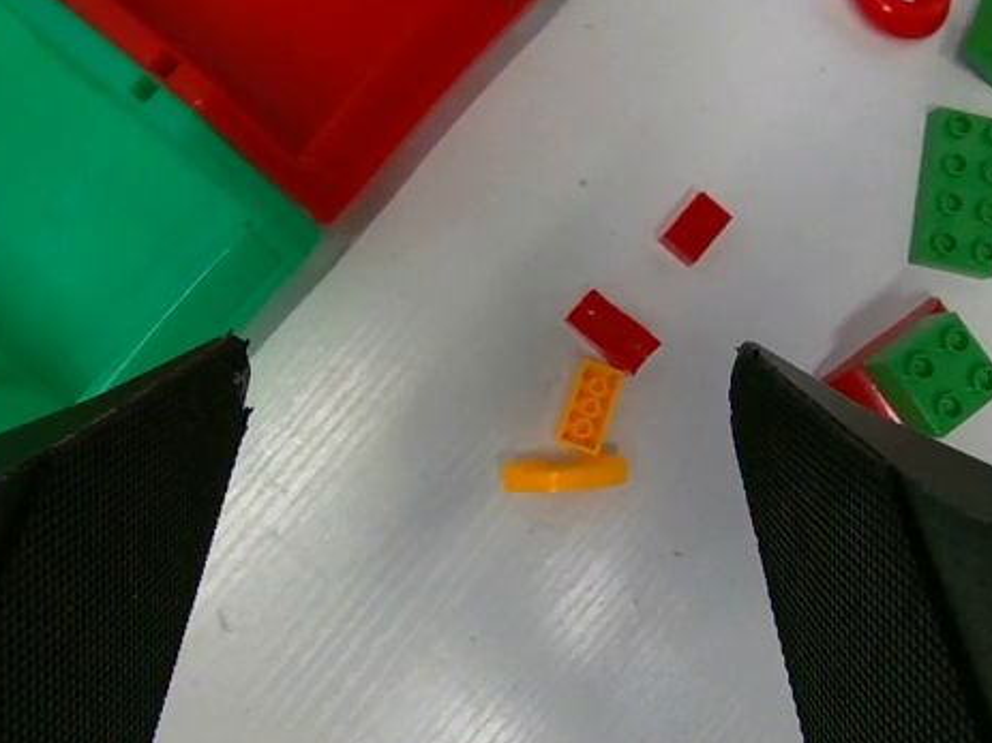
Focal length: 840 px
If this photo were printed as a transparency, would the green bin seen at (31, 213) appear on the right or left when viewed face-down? Right
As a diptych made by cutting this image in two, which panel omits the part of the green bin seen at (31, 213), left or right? Right
